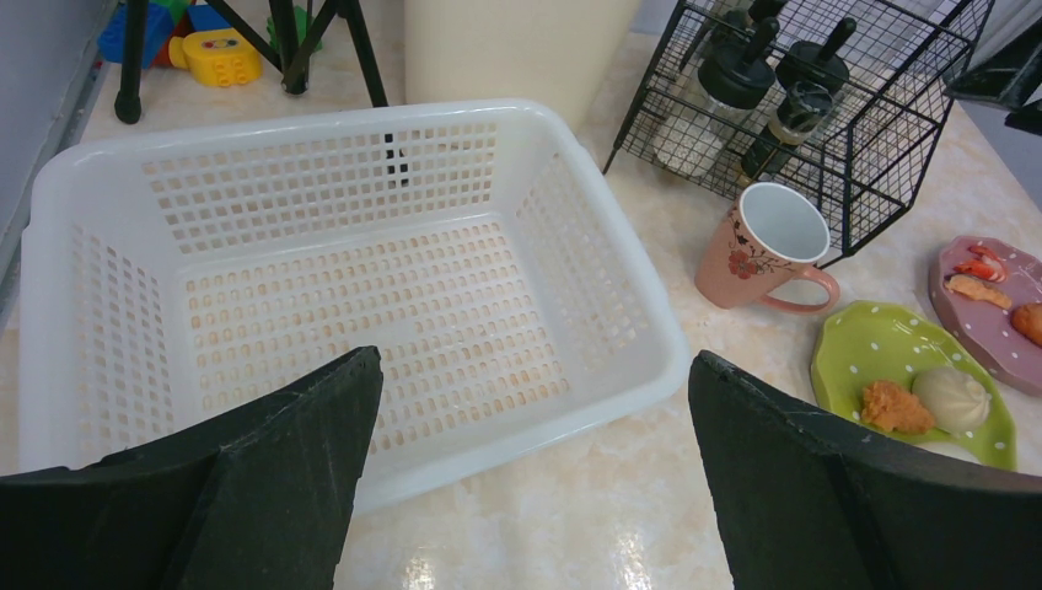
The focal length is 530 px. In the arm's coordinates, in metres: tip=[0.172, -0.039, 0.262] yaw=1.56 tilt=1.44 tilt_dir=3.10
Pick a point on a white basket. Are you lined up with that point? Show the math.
White basket: at (240, 248)
Where the gripper would land if lowered straight down: (450, 519)
Gap right in the picture: about -0.178 m
Gap up in the picture: about 0.183 m
Picture right, in the arm's axes = (cos(yaw), sin(yaw)) = (cos(1.56), sin(1.56)) = (0.011, 1.000)
Picture up, in the arm's axes = (-sin(yaw), cos(yaw)) = (-1.000, 0.011)
Move = gap right * picture right + gap up * picture up = -0.178 * (0.011, 1.000) + 0.183 * (-1.000, 0.011) = (-0.185, -0.176) m
New position = tip + move = (0.172, -0.039) + (-0.185, -0.176) = (-0.013, -0.215) m
Distance to move = sqrt((-0.185)^2 + (-0.176)^2) = 0.255 m
Lined up (within 0.02 m)? 0.255 >= 0.02, so no
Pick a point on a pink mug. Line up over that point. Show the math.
Pink mug: at (753, 246)
Where the gripper would land if lowered straight down: (450, 519)
Gap right in the picture: about 0.214 m
Gap up in the picture: about 0.193 m
Picture right, in the arm's axes = (cos(yaw), sin(yaw)) = (cos(1.56), sin(1.56)) = (0.011, 1.000)
Picture up, in the arm's axes = (-sin(yaw), cos(yaw)) = (-1.000, 0.011)
Move = gap right * picture right + gap up * picture up = 0.214 * (0.011, 1.000) + 0.193 * (-1.000, 0.011) = (-0.191, 0.216) m
New position = tip + move = (0.172, -0.039) + (-0.191, 0.216) = (-0.019, 0.177) m
Distance to move = sqrt((-0.191)^2 + 0.216^2) = 0.288 m
Lined up before moving (within 0.02 m)? 0.288 >= 0.02, so no
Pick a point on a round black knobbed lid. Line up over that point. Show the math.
Round black knobbed lid: at (736, 74)
Where the gripper would land if lowered straight down: (450, 519)
Gap right in the picture: about 0.198 m
Gap up in the picture: about 0.330 m
Picture right, in the arm's axes = (cos(yaw), sin(yaw)) = (cos(1.56), sin(1.56)) = (0.011, 1.000)
Picture up, in the arm's axes = (-sin(yaw), cos(yaw)) = (-1.000, 0.011)
Move = gap right * picture right + gap up * picture up = 0.198 * (0.011, 1.000) + 0.330 * (-1.000, 0.011) = (-0.328, 0.202) m
New position = tip + move = (0.172, -0.039) + (-0.328, 0.202) = (-0.156, 0.163) m
Distance to move = sqrt((-0.328)^2 + 0.202^2) = 0.385 m
Lined up before moving (within 0.02 m)? 0.385 >= 0.02, so no
